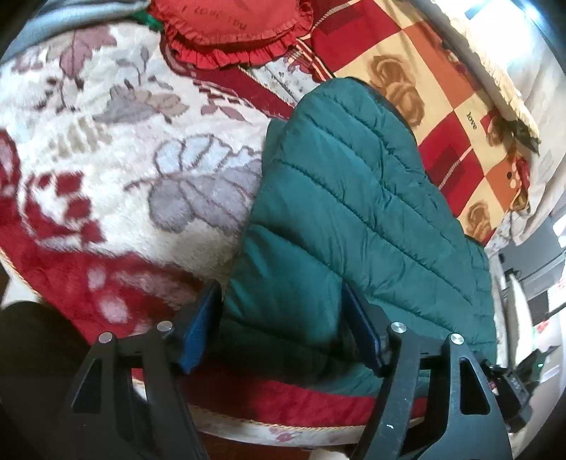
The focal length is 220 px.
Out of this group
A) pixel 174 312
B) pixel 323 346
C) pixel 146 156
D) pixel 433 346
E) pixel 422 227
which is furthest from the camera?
pixel 146 156

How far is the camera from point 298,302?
0.101 meters

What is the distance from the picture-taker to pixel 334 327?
0.103m

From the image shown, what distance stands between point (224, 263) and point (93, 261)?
10.1 cm

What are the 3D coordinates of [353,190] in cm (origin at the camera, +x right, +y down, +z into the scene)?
(4.6, -2.6, 12.8)

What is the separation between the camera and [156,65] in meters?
0.244

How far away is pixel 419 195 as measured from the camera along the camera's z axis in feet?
0.523

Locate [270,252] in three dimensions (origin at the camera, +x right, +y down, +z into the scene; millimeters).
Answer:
(-5, 10, 106)

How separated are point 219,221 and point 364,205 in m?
0.107

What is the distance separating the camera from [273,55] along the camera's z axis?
359 millimetres

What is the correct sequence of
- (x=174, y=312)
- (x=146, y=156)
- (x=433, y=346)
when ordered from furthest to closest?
(x=146, y=156) → (x=174, y=312) → (x=433, y=346)

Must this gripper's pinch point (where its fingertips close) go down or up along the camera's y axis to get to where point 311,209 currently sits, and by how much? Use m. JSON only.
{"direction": "up", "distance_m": 0.047}

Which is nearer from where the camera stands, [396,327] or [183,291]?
[396,327]

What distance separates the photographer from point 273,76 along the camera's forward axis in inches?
15.58

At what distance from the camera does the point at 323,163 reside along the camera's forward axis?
125 millimetres

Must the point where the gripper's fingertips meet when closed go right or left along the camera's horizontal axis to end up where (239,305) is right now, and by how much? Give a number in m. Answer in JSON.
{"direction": "left", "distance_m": 0.019}

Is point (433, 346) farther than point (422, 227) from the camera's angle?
No

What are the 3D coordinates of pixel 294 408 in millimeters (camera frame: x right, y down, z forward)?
(12, 151, 142)

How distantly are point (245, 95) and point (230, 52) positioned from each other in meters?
0.117

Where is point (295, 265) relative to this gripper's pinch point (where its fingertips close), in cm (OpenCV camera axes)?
(0.8, -1.9, -2.4)

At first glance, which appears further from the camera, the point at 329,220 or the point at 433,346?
the point at 329,220

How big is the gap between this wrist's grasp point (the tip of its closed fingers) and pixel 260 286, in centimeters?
3.3

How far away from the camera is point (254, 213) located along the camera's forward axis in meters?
0.115

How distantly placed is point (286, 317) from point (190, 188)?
133 millimetres

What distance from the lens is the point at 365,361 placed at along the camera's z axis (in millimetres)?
73

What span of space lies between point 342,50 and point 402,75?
167mm

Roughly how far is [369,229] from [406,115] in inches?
19.17
